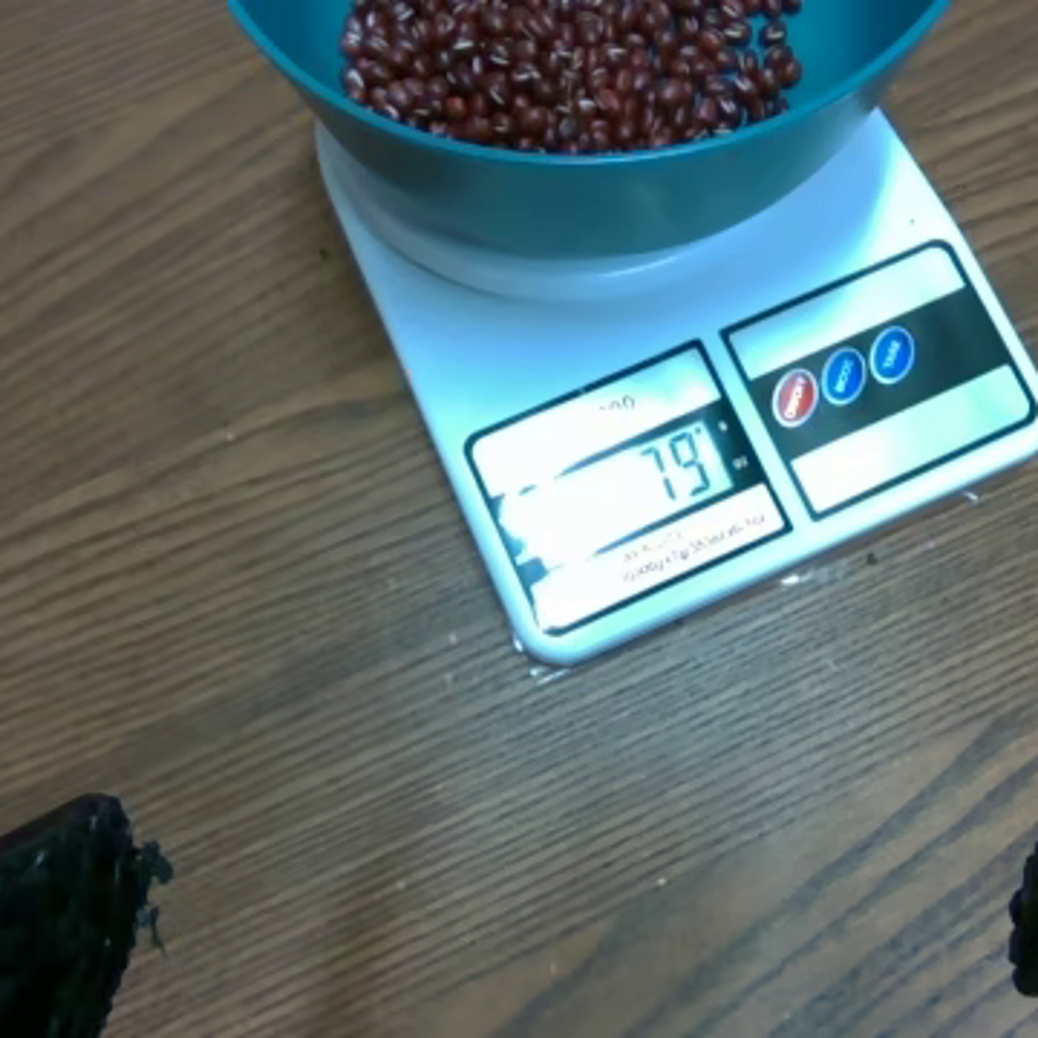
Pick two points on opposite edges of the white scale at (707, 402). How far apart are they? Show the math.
Real span ≈ 15.1 cm
Edges: (421, 410), (932, 189)
Span in the image = √((932 - 421)² + (410 - 189)²) = 557 px
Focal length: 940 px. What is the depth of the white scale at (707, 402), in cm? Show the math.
Distance from the camera = focal length · real span / span in the image = 940 · 15.1 / 557 = 25.5 cm
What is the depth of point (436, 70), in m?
0.235
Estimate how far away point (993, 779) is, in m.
0.232
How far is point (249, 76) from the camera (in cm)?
29.9
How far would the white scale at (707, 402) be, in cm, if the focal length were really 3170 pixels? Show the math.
Distance from the camera = focal length · real span / span in the image = 3170 · 15.1 / 557 = 85.9 cm
